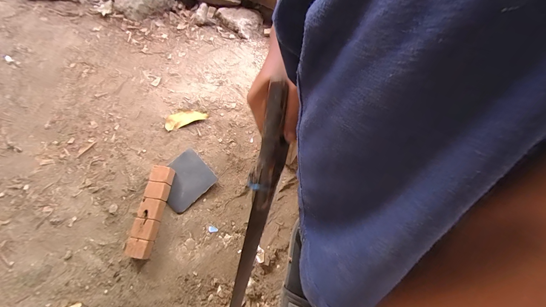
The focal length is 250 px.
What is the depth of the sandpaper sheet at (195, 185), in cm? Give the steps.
Edge pixels: (167, 203), (208, 166)
Real span: about 12.6 cm
Span in pixels = sqrt((208 - 167)^2 + (203 - 166)^2) = 55 px
Distance from the camera = focal length * real span / span in pixels = 250 * 12.6 / 55 = 57.3 cm
